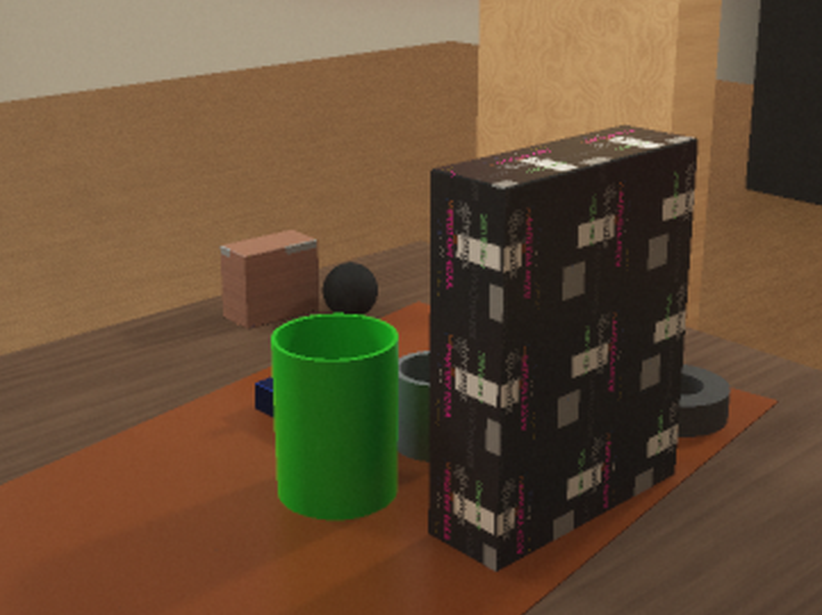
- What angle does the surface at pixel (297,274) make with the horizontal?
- 90°
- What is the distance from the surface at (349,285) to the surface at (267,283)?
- 5.8 cm
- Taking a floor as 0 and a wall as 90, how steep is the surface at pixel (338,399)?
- 90°
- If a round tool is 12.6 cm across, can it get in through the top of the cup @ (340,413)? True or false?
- false
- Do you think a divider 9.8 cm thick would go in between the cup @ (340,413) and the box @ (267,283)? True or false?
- true
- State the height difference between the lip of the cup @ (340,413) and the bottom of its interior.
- 8.1 cm
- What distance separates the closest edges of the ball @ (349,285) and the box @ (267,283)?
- 0.7 cm
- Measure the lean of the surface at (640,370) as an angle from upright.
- 0°
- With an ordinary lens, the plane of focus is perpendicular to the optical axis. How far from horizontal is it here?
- 69°
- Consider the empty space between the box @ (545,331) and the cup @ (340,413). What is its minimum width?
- 3.2 cm
